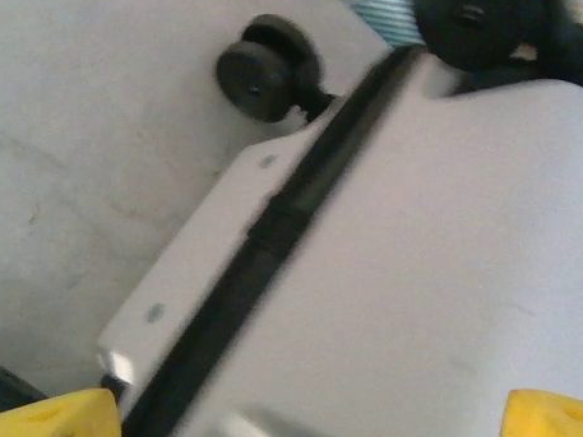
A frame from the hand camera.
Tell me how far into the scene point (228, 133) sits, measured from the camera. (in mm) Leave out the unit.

349

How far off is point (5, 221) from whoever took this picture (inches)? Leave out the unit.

10.4

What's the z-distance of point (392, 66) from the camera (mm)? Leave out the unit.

246

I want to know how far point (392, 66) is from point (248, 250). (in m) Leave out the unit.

0.120

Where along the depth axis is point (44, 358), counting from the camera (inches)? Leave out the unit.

10.6

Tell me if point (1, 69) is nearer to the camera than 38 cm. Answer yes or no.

Yes.

